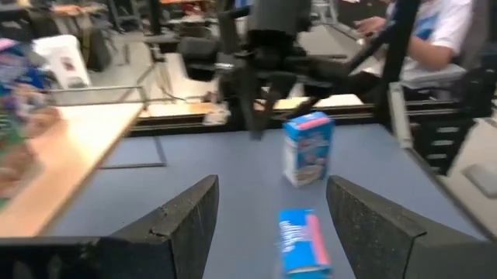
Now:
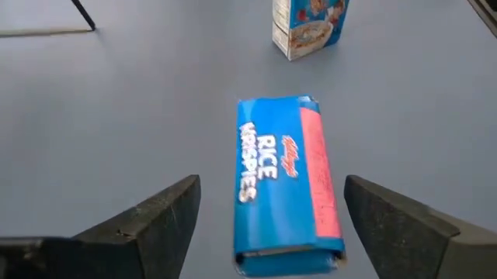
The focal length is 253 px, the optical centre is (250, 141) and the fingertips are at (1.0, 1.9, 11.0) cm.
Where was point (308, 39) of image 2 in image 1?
[307, 175]
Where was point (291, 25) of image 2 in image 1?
[296, 168]
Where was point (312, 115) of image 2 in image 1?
[313, 217]
